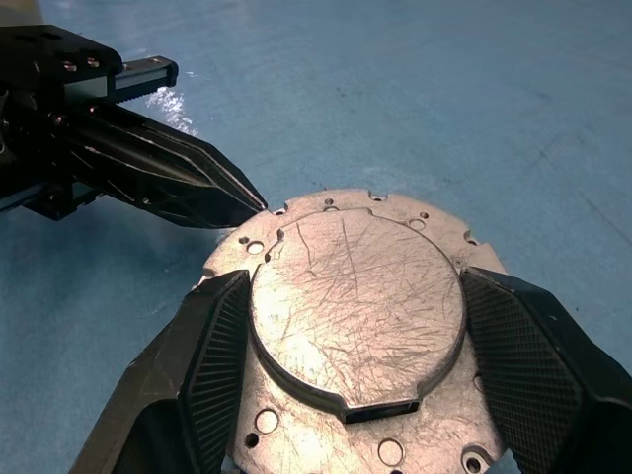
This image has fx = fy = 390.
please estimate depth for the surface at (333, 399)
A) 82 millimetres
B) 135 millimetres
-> A
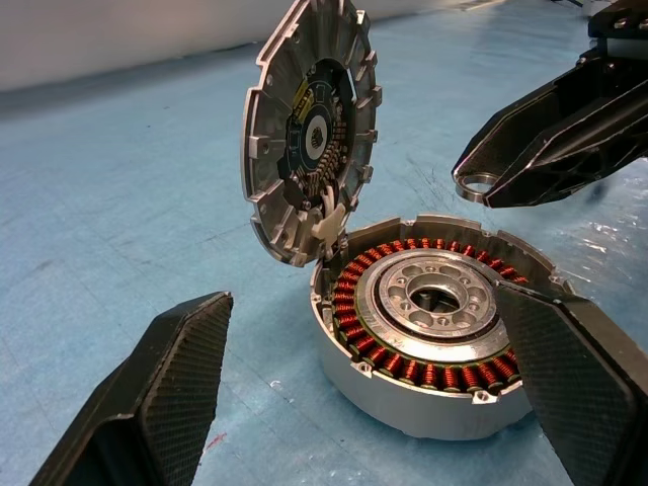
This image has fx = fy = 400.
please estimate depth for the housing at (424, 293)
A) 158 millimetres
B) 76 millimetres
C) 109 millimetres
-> A
